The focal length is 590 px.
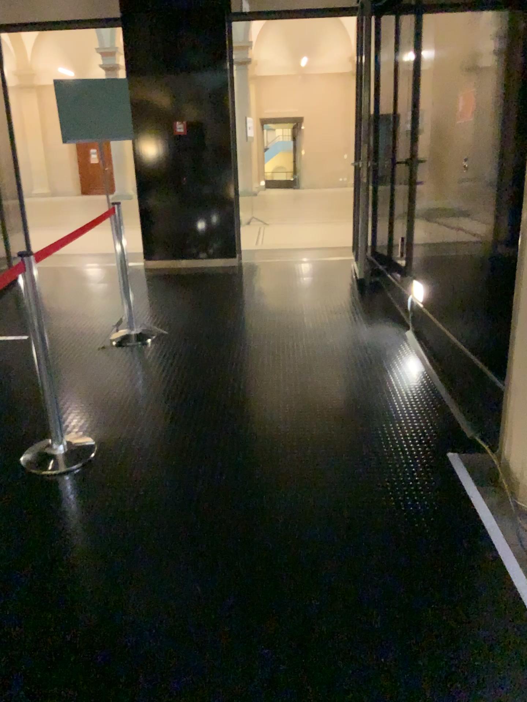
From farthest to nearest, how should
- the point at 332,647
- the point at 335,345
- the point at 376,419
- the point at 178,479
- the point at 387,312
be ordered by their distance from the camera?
the point at 387,312, the point at 335,345, the point at 376,419, the point at 178,479, the point at 332,647

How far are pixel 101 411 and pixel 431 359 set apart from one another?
83.4 inches

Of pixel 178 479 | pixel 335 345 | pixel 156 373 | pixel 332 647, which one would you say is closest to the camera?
pixel 332 647

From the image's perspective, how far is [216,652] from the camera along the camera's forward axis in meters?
1.80

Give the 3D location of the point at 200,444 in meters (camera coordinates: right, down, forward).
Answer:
(-0.31, 0.51, 2.99)

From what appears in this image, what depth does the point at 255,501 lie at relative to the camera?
2.53 m

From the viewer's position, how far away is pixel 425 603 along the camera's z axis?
197cm

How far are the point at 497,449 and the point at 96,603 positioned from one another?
179cm

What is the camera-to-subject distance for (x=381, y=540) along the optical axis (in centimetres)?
226

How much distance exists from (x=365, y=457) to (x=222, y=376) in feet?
4.30

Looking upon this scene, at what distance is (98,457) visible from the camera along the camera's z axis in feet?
9.61

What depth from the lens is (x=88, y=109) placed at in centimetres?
398

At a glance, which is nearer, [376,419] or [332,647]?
[332,647]

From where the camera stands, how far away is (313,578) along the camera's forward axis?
82.2 inches

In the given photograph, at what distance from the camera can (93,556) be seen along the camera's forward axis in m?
2.23

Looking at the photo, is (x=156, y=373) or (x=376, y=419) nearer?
(x=376, y=419)

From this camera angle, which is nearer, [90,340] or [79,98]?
[79,98]

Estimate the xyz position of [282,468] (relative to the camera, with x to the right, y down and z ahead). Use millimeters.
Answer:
(95, 589, 2760)

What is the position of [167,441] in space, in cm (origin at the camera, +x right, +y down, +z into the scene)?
(-49, 51, 303)

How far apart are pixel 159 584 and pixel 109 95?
325cm

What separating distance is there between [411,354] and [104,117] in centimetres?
264

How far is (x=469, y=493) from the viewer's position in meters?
2.44

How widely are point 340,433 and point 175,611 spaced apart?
136cm
